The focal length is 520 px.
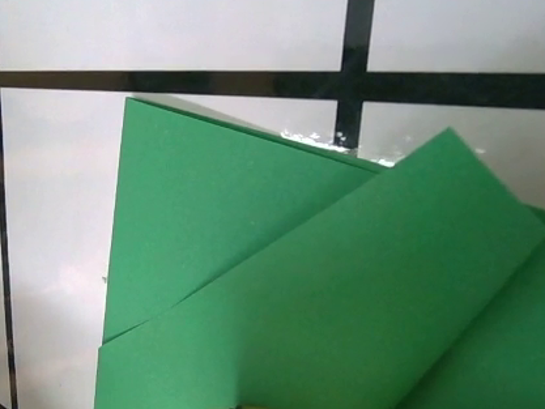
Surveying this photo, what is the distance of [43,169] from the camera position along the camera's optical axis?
121 millimetres

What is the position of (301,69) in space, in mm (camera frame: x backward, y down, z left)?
(-79, -20, -4)

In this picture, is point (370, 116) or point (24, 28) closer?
point (370, 116)

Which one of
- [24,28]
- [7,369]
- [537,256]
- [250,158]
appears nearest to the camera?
[537,256]

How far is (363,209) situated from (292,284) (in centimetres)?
1.7

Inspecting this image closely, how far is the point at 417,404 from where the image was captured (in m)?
0.073

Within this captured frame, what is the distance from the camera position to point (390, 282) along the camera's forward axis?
0.072 m

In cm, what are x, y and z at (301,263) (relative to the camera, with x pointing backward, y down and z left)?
(-8.0, 0.9, -0.4)

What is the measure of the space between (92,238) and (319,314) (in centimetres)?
5.9

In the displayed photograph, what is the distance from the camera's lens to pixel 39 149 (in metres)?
0.121

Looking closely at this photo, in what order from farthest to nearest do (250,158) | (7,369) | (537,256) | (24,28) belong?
(7,369) → (24,28) → (250,158) → (537,256)

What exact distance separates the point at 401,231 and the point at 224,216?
0.104ft

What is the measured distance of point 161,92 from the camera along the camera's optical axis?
9.6 cm

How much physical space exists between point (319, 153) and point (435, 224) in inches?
0.78

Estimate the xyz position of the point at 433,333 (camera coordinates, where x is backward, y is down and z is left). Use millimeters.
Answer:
(-70, 17, -21)

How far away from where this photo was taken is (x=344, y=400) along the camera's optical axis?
0.256ft

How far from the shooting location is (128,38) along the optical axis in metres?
0.099

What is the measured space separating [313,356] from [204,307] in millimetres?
23

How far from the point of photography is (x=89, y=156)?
0.361ft

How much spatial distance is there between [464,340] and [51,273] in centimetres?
9.8

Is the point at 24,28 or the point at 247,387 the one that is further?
the point at 24,28

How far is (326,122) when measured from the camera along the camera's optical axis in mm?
77

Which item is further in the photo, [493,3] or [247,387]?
[247,387]
